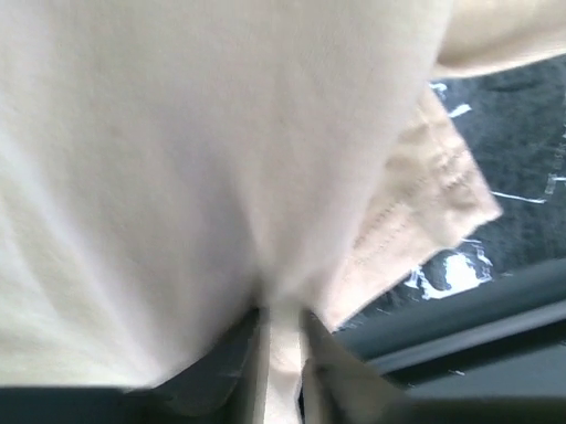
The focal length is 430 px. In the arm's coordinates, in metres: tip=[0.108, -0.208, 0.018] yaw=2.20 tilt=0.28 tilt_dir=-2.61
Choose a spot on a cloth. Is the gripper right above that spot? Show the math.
Cloth: pixel (153, 165)
Where the gripper would land: (283, 324)
Offset right in the picture ≈ -0.034 m
Offset up in the picture ≈ 0.058 m
Picture right, in the arm's axes = (cos(yaw), sin(yaw)) = (cos(2.20), sin(2.20)) = (-0.589, 0.808)
Picture up, in the arm's axes = (-sin(yaw), cos(yaw)) = (-0.808, -0.589)
Move = offset right · picture right + offset up · picture up = -0.034 · (-0.589, 0.808) + 0.058 · (-0.808, -0.589) = (-0.027, -0.062) m
Goal = tip + move = (0.108, -0.208) + (-0.027, -0.062) = (0.081, -0.270) m
Length of the move = √((-0.027)² + (-0.062)²) = 0.068 m
Lined up (within 0.02 m)? 0.068 ≥ 0.02, so no
